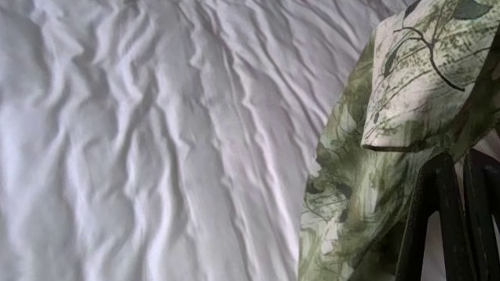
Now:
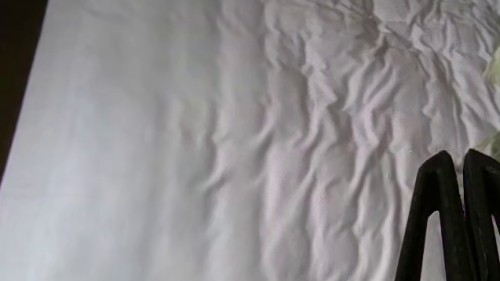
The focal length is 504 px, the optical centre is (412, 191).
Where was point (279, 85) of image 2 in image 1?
[1, 34]
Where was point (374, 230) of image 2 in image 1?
[150, 188]
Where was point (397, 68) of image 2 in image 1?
[155, 17]
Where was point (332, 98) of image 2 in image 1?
[77, 49]
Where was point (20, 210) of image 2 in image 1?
out of view
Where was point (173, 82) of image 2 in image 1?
out of view
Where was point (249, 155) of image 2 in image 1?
out of view
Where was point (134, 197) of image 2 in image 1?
out of view
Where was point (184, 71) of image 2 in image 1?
out of view
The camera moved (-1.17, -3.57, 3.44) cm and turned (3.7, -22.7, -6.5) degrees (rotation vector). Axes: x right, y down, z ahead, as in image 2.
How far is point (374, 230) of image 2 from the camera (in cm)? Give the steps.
Match in image 1: (150, 188)
Lens distortion: small
With the camera's turn undone = (150, 188) rotated by (-3.7, 22.7, 6.5) degrees = (370, 204)
Disparity in y = 204 - 230 = -26 px
Pixels from centre = 204 - 191 = 13 px
Depth = (focal length * move down - pixels from centre * move ahead) / disparity = (504 * (-3.57) - 13 * 3.44) / (-26) = (-1799.28 - 44.72) / (-26) = -1844 / (-26) = 70.9 cm
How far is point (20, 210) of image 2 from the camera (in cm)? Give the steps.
Match in image 1: out of view, so can't triangulate
Depth by eye ≈ 57.8 cm
